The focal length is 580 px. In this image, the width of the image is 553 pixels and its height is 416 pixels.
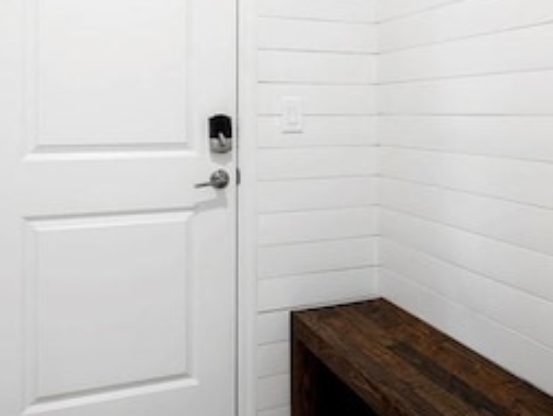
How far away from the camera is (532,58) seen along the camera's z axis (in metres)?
1.47

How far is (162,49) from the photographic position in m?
1.87

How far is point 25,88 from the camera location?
177 cm

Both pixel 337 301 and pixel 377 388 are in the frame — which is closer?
pixel 377 388

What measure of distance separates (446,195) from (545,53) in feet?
1.90

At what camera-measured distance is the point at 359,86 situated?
2.16 metres

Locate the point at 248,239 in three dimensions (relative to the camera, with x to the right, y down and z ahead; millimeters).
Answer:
(-96, 95, 2072)

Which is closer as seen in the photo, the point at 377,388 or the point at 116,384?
the point at 377,388

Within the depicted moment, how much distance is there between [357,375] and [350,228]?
632 millimetres

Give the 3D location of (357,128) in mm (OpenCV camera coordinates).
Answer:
(310, -312, 2182)

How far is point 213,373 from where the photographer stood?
2.12 metres

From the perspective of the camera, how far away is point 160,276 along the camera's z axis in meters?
2.00

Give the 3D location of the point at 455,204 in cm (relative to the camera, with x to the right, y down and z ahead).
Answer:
(56, -2, 182)

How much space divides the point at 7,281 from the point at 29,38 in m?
0.74

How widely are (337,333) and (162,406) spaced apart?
63 cm

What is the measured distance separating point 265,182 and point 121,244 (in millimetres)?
520

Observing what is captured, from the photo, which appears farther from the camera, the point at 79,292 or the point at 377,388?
the point at 79,292

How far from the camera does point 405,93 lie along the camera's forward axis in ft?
6.61

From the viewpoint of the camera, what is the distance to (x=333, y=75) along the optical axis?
6.91ft

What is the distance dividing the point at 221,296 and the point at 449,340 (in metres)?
0.76

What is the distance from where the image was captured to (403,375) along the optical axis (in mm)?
1676
